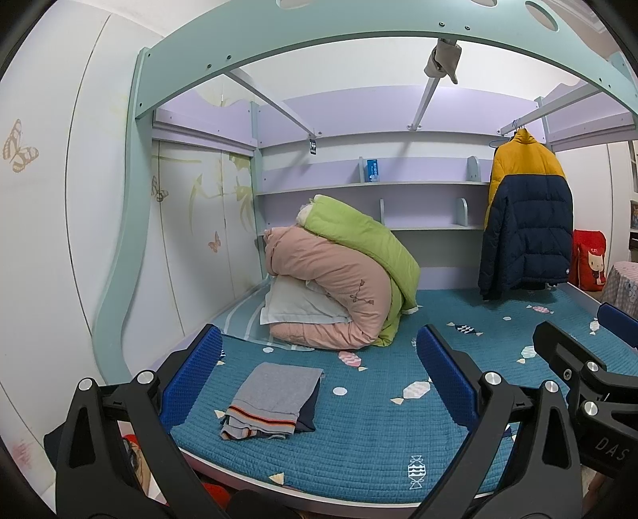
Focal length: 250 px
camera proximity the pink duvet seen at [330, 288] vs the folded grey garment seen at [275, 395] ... folded grey garment
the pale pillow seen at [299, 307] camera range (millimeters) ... 914
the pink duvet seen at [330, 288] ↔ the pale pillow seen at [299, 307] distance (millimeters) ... 143
